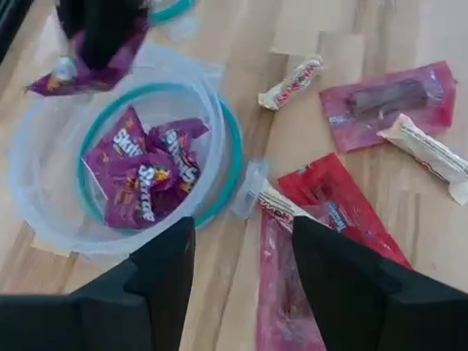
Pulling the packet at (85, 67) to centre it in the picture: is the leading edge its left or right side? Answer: right
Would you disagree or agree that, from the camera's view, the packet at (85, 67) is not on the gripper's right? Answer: agree
